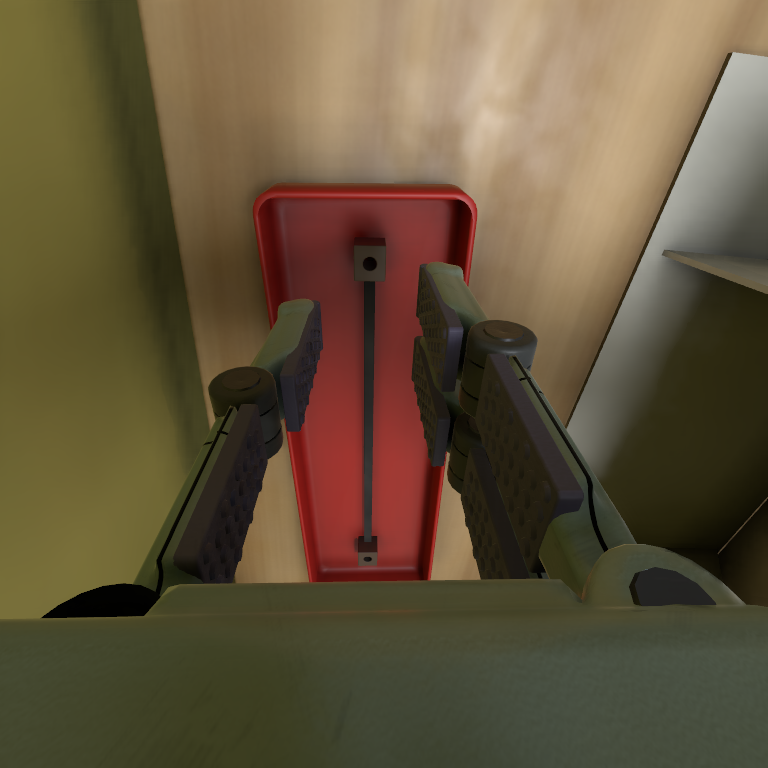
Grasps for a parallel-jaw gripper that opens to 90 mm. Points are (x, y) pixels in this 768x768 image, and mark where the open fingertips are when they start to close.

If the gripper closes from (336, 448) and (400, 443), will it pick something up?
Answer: Yes

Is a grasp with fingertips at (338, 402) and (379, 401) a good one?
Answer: No

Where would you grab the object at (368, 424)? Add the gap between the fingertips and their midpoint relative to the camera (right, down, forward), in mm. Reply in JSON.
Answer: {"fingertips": [[349, 443], [387, 443]], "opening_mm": 27, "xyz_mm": [-11, 42, 292]}

